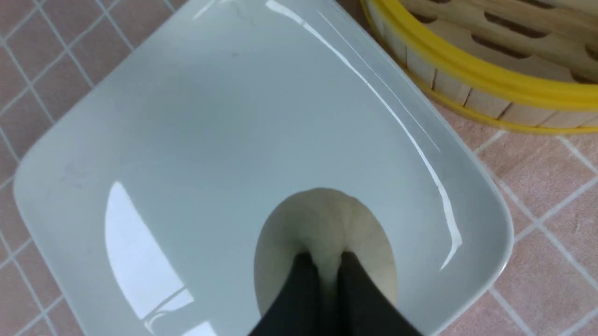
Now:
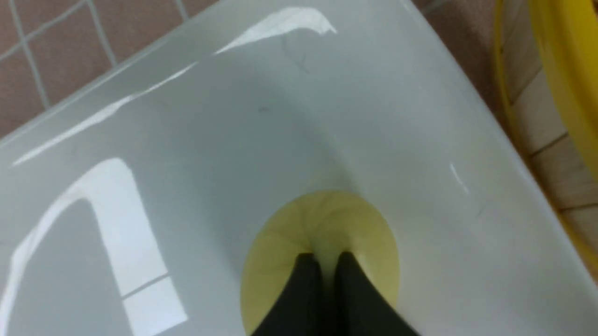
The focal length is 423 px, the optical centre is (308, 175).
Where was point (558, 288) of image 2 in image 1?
[415, 112]
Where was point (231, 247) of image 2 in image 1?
[232, 142]
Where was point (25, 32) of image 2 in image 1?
[66, 43]
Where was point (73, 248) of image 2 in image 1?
[131, 169]
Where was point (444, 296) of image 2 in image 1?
[359, 136]
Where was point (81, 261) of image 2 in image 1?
[138, 175]
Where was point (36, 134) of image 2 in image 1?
[93, 101]
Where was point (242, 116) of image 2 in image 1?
[224, 63]
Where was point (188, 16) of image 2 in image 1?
[174, 7]
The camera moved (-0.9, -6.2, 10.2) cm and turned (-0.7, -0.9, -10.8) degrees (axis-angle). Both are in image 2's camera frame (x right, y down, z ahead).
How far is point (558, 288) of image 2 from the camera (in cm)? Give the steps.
Match in image 1: (415, 112)
Lens distortion: small
Without the rotation = (415, 112) rotated by (0.7, 0.9, 10.8) degrees = (433, 128)
Shift in y = 128 - 288 = -160 px
Pixels from centre = 128 - 175 = -47 px
Depth = (focal length * move down - pixels from centre * move ahead) / shift = (423 * (-6.2) - (-47) * 10.2) / (-160) = (-2622.6 - (-479.4)) / (-160) = -2143.2 / (-160) = 13.4 cm
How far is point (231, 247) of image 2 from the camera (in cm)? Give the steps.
Match in image 1: (232, 142)
Lens distortion: small
Without the rotation = (232, 142) rotated by (0.7, 0.9, 10.8) degrees = (247, 124)
Shift in y = 124 - 247 = -123 px
Pixels from centre = 124 - 175 = -51 px
Depth = (focal length * move down - pixels from centre * move ahead) / shift = (423 * (-6.2) - (-51) * 10.2) / (-123) = (-2622.6 - (-520.2)) / (-123) = -2102.4 / (-123) = 17.1 cm
